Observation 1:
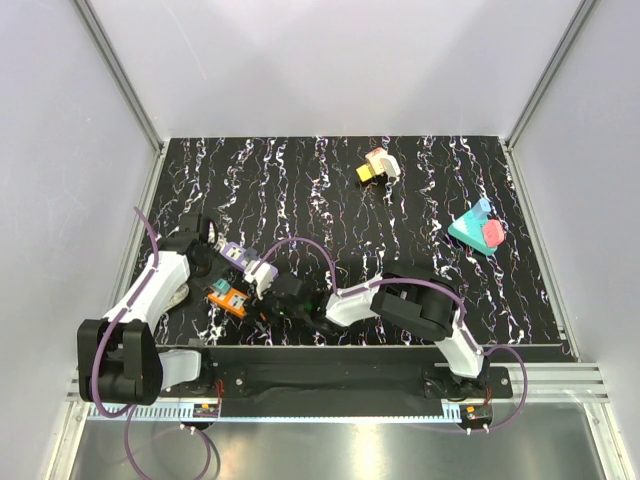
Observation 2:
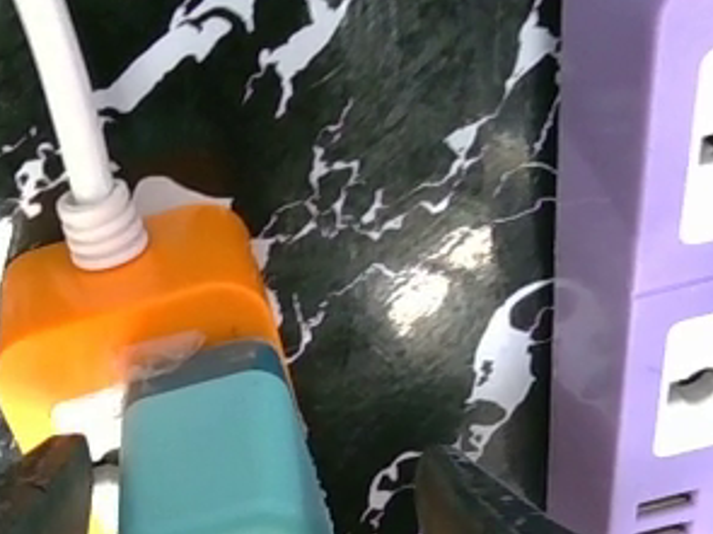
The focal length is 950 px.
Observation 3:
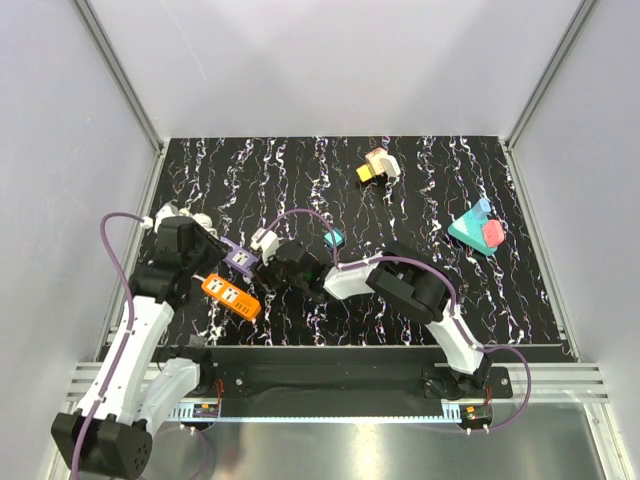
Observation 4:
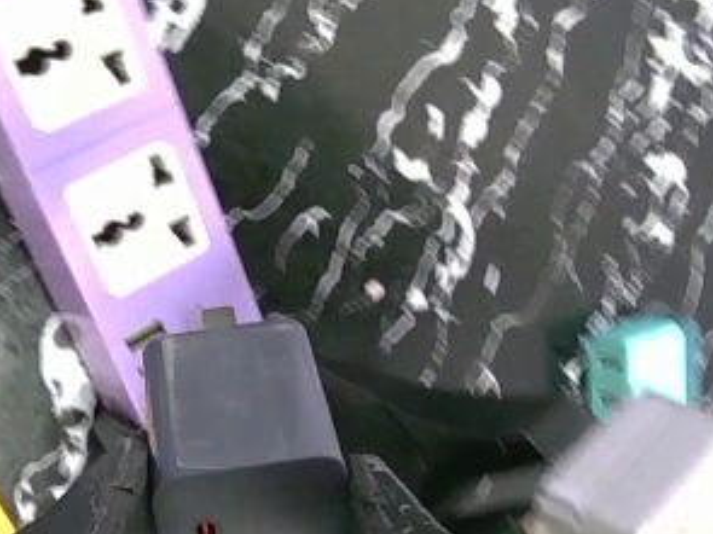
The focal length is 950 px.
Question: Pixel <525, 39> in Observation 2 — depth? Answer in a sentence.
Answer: The z-distance from the camera to pixel <525, 39> in Observation 2 is 7.0 inches.

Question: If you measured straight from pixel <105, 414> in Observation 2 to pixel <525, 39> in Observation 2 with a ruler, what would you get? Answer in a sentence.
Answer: Taking depth into account, pixel <105, 414> in Observation 2 and pixel <525, 39> in Observation 2 are 4.0 inches apart.

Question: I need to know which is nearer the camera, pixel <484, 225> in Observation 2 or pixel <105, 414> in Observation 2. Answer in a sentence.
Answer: Of pixel <484, 225> in Observation 2 and pixel <105, 414> in Observation 2, the lower depth value goes to pixel <105, 414> in Observation 2.

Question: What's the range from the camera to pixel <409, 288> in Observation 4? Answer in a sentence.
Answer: Along the camera's viewing axis, pixel <409, 288> in Observation 4 is 14.4 inches out.

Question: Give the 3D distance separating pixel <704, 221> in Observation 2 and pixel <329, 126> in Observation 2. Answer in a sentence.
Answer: Going straight from pixel <704, 221> in Observation 2 to pixel <329, 126> in Observation 2 covers 2.6 inches.

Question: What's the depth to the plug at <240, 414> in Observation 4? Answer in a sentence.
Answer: From where the picture was taken, the plug at <240, 414> in Observation 4 is about 5.4 inches away.

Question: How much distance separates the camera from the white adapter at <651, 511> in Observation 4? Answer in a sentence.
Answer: The z-distance from the camera to the white adapter at <651, 511> in Observation 4 is 6.8 inches.

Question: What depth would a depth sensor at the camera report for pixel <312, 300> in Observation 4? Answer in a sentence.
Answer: In camera coordinates, pixel <312, 300> in Observation 4 has a depth of 13.4 inches.

